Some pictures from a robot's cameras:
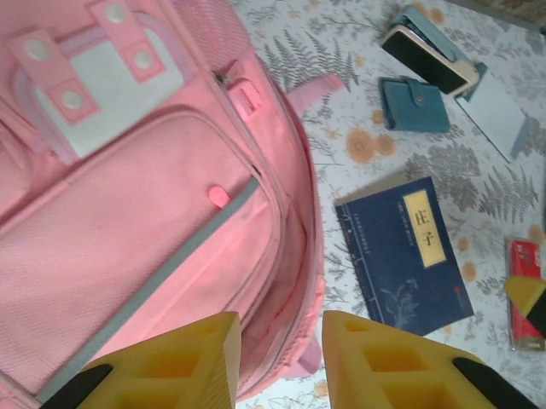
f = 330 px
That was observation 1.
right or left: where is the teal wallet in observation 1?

right

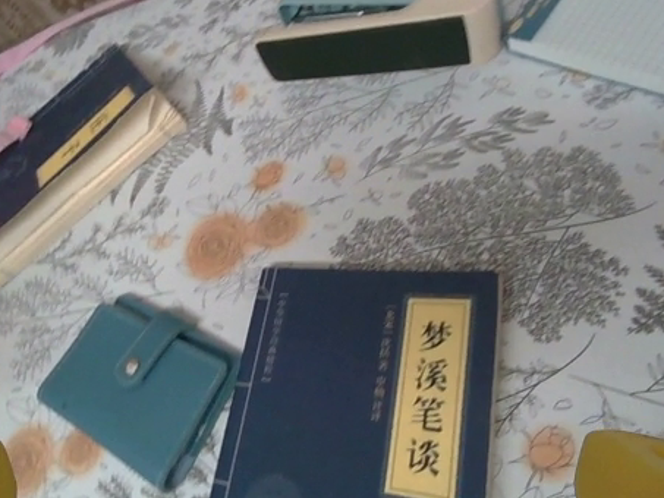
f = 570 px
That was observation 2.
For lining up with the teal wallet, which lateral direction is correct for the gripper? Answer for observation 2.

left

